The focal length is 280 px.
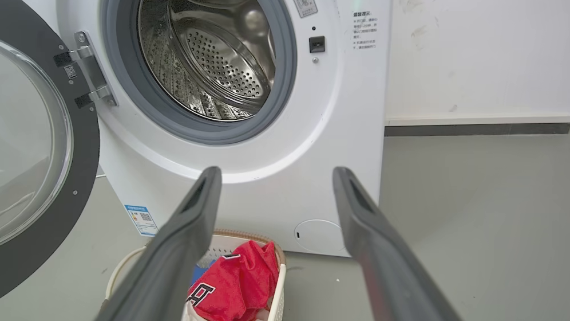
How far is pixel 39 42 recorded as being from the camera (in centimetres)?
41.4

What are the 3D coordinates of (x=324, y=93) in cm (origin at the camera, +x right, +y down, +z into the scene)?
(6.1, -10.4, 44.6)

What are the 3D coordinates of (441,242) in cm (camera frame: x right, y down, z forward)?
(36.5, 19.1, 67.5)

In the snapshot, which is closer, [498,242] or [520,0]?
[498,242]

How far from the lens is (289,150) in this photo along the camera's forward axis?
0.517 meters

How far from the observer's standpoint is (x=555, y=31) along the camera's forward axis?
2.661ft

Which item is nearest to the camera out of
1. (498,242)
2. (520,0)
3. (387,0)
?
(387,0)

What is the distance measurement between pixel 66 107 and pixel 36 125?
0.054 meters

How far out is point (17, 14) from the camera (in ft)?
1.265

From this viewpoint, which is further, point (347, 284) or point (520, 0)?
point (520, 0)

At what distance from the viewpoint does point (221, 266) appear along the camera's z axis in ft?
1.629

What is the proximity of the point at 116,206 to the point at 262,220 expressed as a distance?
627 millimetres

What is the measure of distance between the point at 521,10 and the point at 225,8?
833 mm

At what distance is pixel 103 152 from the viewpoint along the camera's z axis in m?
0.605

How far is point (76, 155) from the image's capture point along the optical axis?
492 millimetres

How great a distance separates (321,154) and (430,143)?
70.0 cm

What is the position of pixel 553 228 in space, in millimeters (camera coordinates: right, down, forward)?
(624, 158, 664)

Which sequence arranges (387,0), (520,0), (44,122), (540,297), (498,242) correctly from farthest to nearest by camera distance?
(520,0) → (498,242) → (540,297) → (44,122) → (387,0)

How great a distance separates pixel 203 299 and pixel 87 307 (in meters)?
0.366

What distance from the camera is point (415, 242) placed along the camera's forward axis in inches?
26.89

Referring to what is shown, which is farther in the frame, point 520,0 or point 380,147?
point 520,0

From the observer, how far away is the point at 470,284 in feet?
1.905

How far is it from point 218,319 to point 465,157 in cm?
87.4
